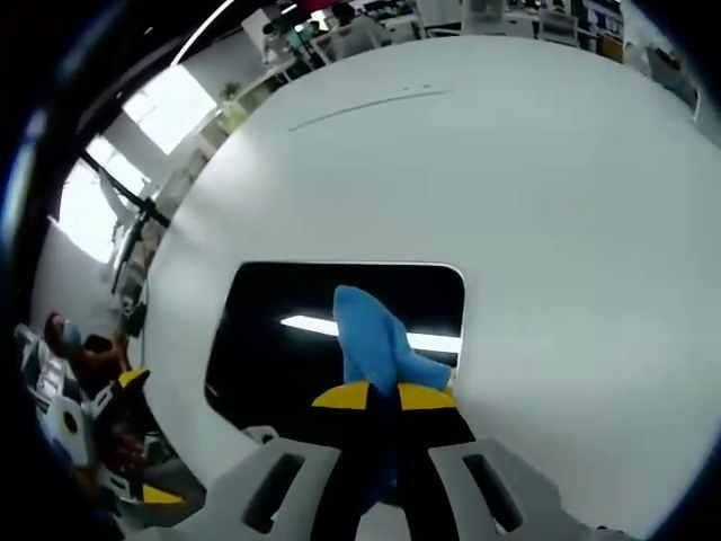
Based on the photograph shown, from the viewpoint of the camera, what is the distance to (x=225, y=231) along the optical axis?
0.298 metres

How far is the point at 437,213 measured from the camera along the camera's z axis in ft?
0.580

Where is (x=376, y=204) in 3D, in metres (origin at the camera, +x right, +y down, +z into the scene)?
(0.003, -0.063, 0.204)

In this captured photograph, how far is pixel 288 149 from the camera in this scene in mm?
334

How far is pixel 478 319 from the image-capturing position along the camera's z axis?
0.134 meters

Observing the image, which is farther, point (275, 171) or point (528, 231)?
point (275, 171)

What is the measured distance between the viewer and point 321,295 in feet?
0.578

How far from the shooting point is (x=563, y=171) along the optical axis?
0.147 m

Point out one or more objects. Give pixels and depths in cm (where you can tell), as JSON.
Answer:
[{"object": "white table", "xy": [507, 192], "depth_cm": 16.1}, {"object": "cloth", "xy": [377, 344], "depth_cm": 11.6}, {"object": "mirror", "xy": [282, 349]}]

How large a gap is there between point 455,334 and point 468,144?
0.605 ft

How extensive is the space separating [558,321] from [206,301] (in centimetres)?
35.4

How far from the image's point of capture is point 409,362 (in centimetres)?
11.4

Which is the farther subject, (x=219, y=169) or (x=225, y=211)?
(x=219, y=169)

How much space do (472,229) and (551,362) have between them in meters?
0.107

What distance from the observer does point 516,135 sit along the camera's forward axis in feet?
0.597

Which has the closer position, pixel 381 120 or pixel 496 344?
pixel 496 344

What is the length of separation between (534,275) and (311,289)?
16.3 centimetres

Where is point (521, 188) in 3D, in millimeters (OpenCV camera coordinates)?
(121, -71, 158)
